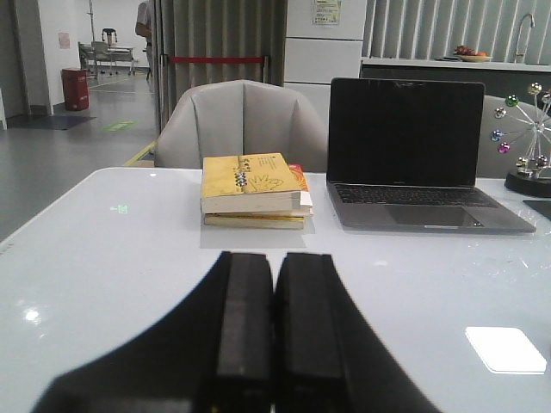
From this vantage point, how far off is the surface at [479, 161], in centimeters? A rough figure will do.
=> 110 cm
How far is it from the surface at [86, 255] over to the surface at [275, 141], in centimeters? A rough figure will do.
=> 74 cm
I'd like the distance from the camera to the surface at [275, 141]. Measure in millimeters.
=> 1224 mm
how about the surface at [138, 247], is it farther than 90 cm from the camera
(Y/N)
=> N
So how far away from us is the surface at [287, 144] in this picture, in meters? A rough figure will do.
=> 1.22 m
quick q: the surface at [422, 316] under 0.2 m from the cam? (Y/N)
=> N
